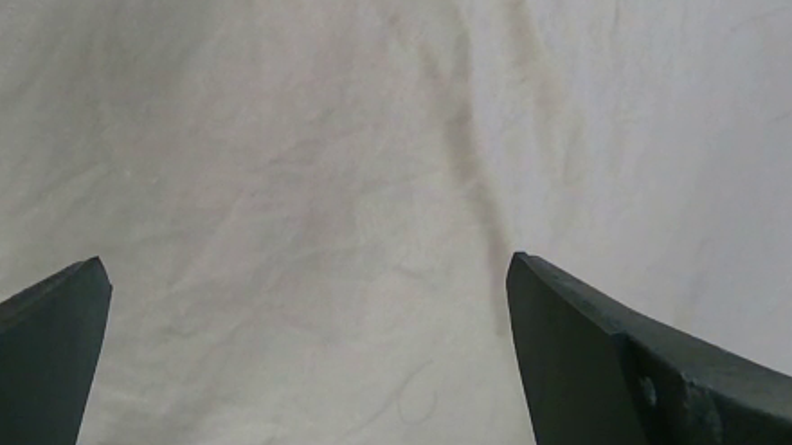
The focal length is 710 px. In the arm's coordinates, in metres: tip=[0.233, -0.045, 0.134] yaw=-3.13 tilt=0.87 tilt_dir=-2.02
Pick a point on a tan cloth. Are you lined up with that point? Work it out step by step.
Tan cloth: at (315, 33)
Spot straight below the gripper: (151, 201)
Error right in the picture ≈ 0.067 m
Error up in the picture ≈ 0.063 m
Picture right, in the arm's axes = (cos(yaw), sin(yaw)) = (cos(-3.13), sin(-3.13)) = (-1.000, -0.012)
Picture up, in the arm's axes = (-sin(yaw), cos(yaw)) = (0.012, -1.000)
Move = error right * picture right + error up * picture up = 0.067 * (-1.000, -0.012) + 0.063 * (0.012, -1.000) = (-0.066, -0.064) m
New position = tip + move = (0.233, -0.045) + (-0.066, -0.064) = (0.167, -0.109) m
Length of the move = sqrt((-0.066)^2 + (-0.064)^2) = 0.092 m
Lined up (within 0.02 m)? 0.092 >= 0.02, so no
